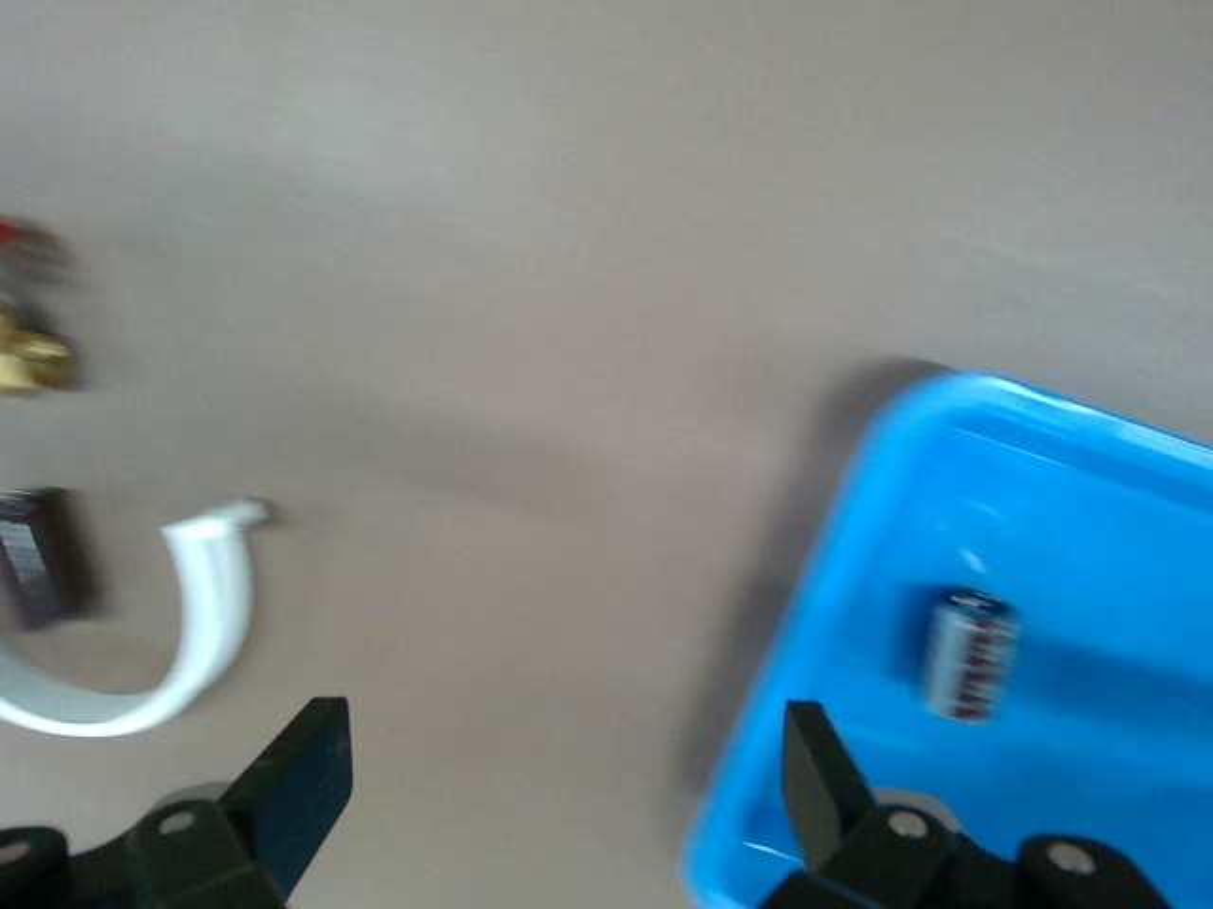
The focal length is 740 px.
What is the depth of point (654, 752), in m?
0.343
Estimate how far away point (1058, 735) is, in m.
0.318
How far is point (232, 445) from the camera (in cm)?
32.4
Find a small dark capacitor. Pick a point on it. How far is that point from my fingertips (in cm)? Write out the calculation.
Where the fingertips would meet: pixel (566, 740), depth ~ 16.4 cm
Small dark capacitor: pixel (967, 654), depth ~ 28.2 cm
Ahead = object depth - fingertip depth = 28.2 - 16.4 = 11.8 cm
Right of the fingertips ~ 14.7 cm
Down from the fingertips ~ 1.2 cm
Total distance = sqrt(ahead**2 + right**2 + down**2) = sqrt(11.8**2 + 14.7**2 + 1.2**2) = 18.9 cm
